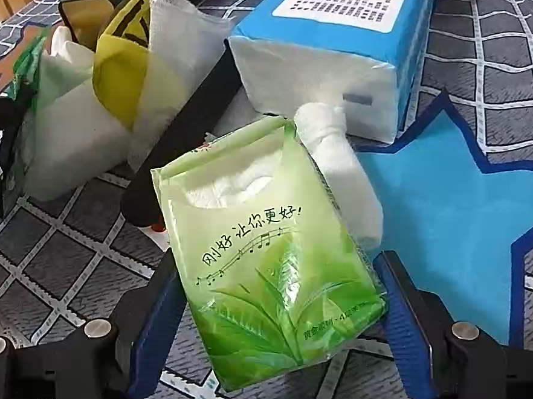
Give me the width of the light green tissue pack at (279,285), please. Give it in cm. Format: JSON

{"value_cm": 5}

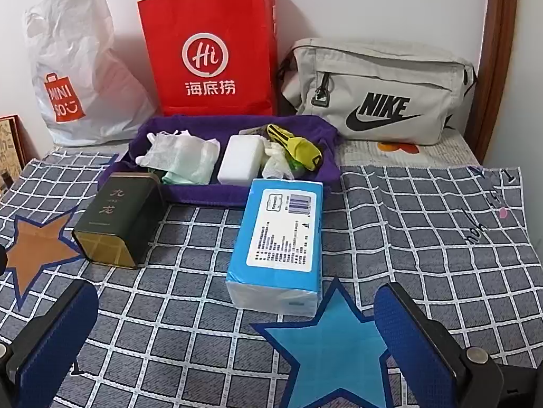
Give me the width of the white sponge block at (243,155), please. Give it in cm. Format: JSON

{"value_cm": 6}

